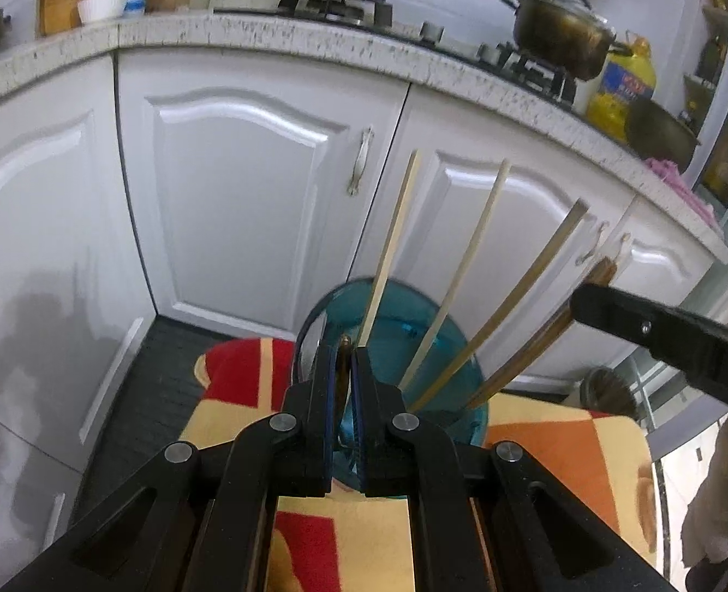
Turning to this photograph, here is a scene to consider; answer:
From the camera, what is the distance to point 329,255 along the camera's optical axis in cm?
59.1

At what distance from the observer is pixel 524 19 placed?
1.497 feet

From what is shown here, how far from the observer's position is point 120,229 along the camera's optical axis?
1.687 feet

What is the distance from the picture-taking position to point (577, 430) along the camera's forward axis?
331 mm

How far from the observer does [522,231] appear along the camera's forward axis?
0.519 m

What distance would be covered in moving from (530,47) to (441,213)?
437mm

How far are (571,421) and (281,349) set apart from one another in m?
0.355

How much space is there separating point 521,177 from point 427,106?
0.181 meters

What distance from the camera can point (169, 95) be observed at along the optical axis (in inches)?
14.64

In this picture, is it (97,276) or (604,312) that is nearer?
(604,312)

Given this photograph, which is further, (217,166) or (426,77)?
(217,166)

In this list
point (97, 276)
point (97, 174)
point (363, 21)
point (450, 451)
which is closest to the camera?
point (450, 451)

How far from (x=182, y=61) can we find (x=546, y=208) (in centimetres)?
59.9

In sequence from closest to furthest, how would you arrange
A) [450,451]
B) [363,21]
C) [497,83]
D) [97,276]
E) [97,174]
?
1. [450,451]
2. [497,83]
3. [97,174]
4. [97,276]
5. [363,21]

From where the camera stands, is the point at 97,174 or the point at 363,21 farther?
the point at 363,21

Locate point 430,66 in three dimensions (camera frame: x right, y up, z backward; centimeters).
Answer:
(8.4, 26.9, -32.7)

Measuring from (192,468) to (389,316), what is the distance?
0.171 metres

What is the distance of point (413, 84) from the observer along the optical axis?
36.7 cm

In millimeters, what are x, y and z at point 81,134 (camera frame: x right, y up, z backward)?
(-409, 231, -315)

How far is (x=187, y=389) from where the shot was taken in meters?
0.708

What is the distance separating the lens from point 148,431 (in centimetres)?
60.3

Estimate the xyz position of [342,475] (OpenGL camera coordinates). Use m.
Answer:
(-0.009, -0.086, -0.145)

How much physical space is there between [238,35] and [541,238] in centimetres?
55.8
